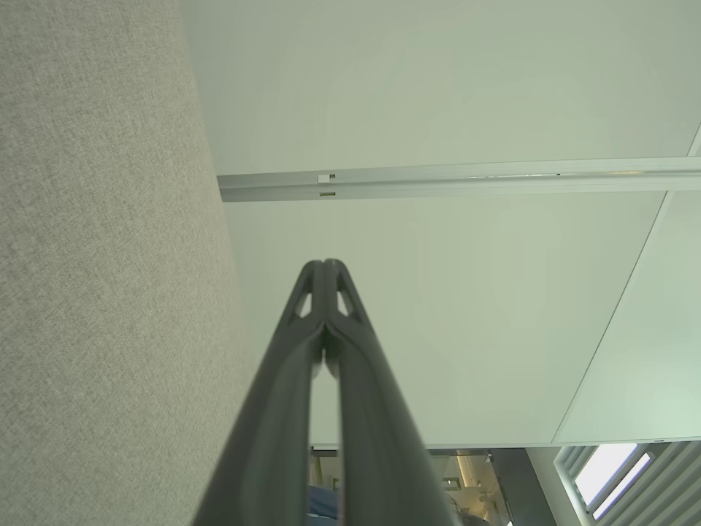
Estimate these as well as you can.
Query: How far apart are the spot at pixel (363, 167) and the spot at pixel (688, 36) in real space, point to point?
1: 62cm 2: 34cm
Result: 1
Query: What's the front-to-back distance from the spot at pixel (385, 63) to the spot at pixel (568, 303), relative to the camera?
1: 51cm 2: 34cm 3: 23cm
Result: 2
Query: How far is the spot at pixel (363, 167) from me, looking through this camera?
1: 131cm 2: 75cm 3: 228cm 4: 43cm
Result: 2
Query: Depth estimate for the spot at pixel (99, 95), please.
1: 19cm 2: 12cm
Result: 1
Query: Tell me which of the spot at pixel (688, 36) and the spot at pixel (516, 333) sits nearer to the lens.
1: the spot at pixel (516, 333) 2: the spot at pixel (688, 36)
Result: 2
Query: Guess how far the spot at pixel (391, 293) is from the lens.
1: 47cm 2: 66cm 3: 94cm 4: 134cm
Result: 3
